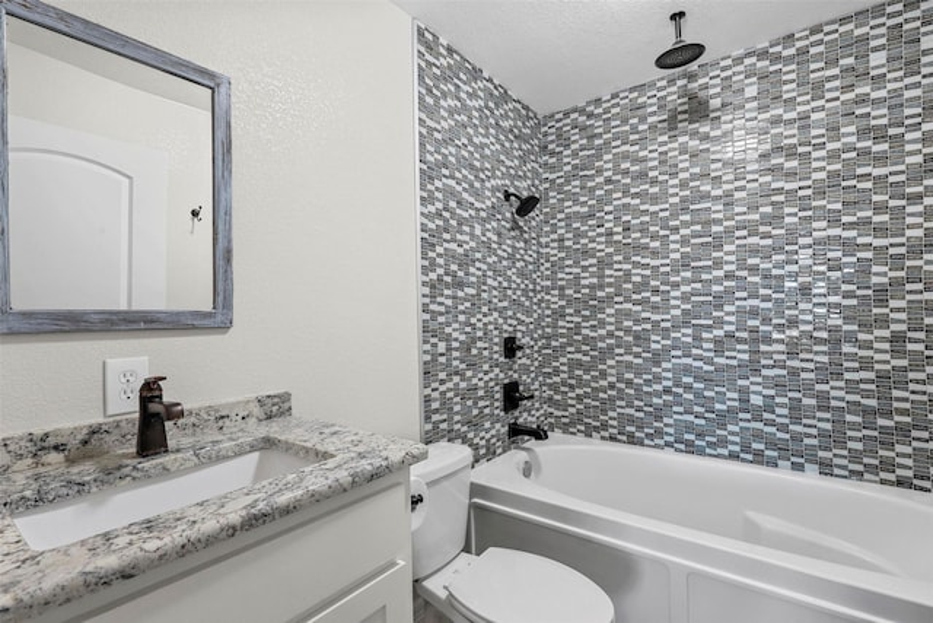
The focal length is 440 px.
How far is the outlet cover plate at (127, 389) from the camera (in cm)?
93.5
